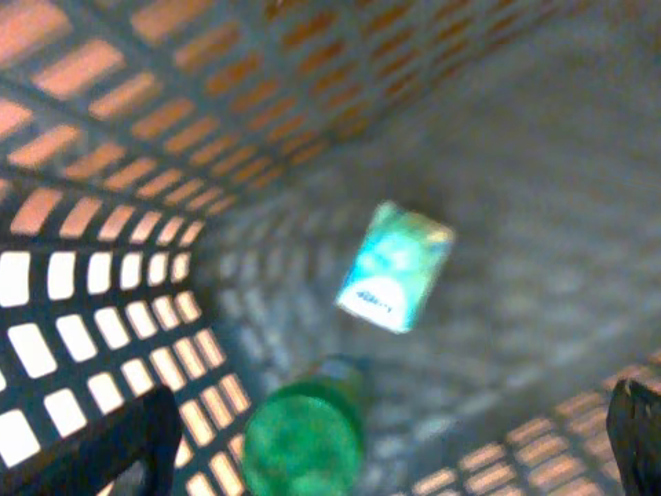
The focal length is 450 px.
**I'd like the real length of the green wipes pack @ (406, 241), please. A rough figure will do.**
approx. 8 centimeters

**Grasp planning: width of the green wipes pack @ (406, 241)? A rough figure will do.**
approx. 5 centimeters

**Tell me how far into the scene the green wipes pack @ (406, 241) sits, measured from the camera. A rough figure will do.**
approx. 29 centimeters

